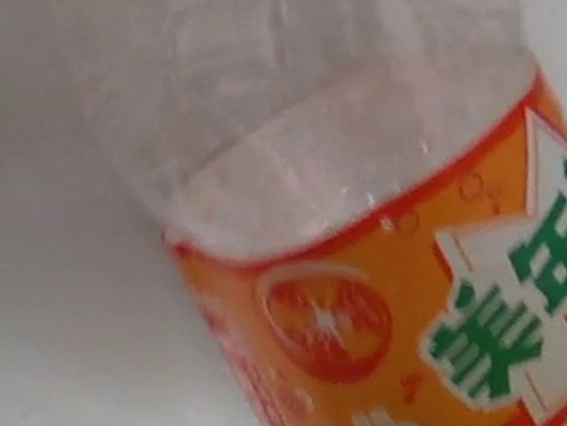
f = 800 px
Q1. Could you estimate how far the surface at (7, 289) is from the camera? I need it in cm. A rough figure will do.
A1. 12 cm

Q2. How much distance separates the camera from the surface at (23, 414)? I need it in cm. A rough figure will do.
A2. 12 cm

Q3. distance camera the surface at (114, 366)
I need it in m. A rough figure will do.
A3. 0.13 m

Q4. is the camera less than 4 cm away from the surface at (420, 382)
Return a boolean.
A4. False

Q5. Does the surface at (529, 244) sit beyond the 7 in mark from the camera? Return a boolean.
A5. False

